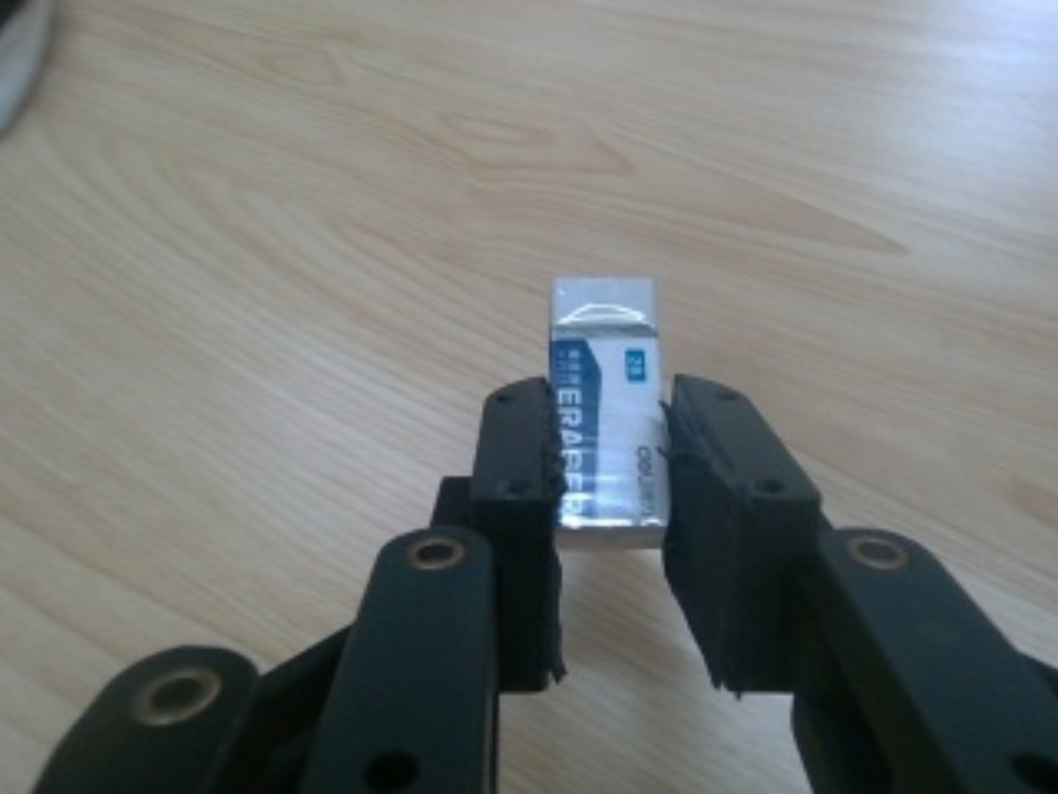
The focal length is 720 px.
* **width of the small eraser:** 0.5 in
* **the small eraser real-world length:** 1.5 in
